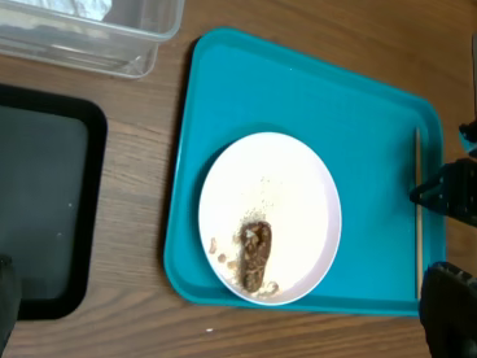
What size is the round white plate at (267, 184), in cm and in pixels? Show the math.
Real size ~ 18.5 cm
Edge pixels: (269, 132), (269, 304)
Apparent size = 304 - 132 = 172 px
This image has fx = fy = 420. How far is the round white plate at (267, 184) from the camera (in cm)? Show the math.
Distance from the camera = focal length * real size / apparent size = 420 * 18.5 / 172 = 45.2 cm
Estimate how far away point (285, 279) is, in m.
0.467
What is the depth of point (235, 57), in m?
0.503
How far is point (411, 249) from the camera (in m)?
0.575
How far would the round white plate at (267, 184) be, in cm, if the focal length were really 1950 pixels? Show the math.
Distance from the camera = focal length * real size / apparent size = 1950 * 18.5 / 172 = 209.7 cm
